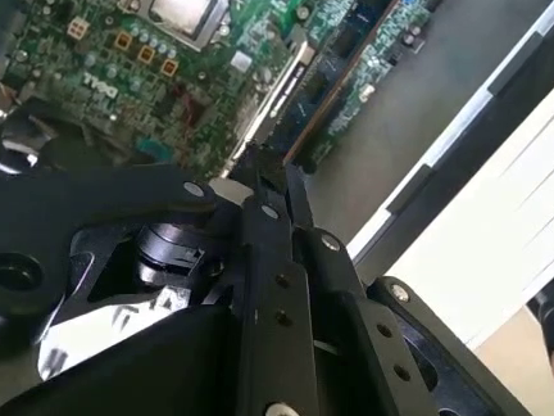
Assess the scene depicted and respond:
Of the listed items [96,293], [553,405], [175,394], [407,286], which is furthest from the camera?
[553,405]

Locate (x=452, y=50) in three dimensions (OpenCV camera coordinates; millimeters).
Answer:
(110, -99, 322)

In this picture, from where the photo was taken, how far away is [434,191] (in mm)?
266

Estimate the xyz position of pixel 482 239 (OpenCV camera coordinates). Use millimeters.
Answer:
(198, 30, 498)

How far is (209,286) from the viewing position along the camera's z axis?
0.361ft

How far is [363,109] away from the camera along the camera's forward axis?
1.305 ft

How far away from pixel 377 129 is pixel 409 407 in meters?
0.306

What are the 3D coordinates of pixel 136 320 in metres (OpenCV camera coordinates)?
(-0.135, 0.108, 0.481)

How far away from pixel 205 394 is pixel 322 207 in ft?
1.034

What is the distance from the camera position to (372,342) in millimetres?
86

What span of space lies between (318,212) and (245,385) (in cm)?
32.3

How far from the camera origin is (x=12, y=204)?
0.256 feet

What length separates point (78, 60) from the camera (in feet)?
1.188

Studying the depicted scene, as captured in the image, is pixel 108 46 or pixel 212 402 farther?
pixel 108 46

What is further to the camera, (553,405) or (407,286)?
(553,405)

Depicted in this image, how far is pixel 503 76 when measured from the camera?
0.241 m

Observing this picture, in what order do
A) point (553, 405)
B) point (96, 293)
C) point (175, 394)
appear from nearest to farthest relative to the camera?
1. point (175, 394)
2. point (96, 293)
3. point (553, 405)

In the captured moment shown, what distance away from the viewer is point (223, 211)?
0.392 ft

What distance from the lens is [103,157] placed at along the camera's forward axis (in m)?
0.316

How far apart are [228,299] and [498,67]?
0.202 meters

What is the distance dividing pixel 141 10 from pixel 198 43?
1.74 inches

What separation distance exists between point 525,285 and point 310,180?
0.908ft

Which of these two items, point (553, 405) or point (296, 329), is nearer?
point (296, 329)
